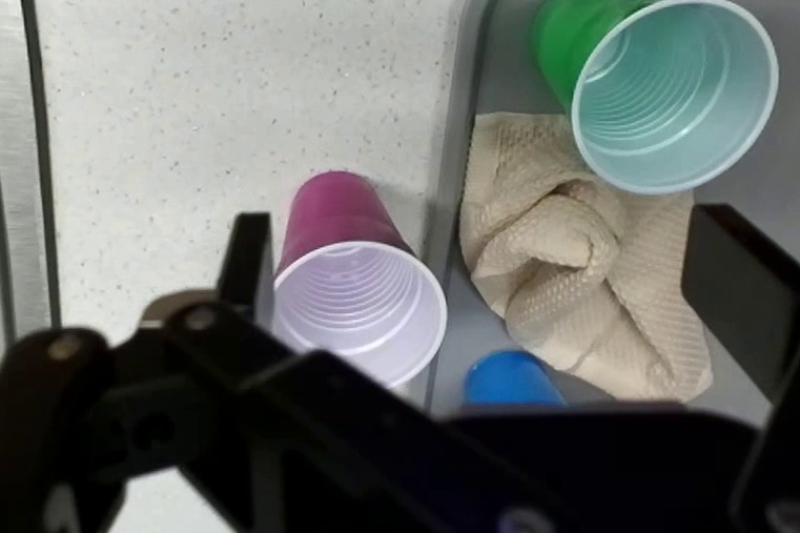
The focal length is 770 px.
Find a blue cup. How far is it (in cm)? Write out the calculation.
Position in the image: (511, 380)
Opposite edges: (465, 377), (549, 377)
Size in the image = 549 - 465 = 84 px
True size ~ 5.6 cm
Distance = focal length * true size / size in the image = 770 * 5.6 / 84 = 51.3 cm
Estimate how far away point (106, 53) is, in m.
0.437
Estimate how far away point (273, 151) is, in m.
0.469
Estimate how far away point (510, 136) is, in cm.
46.2
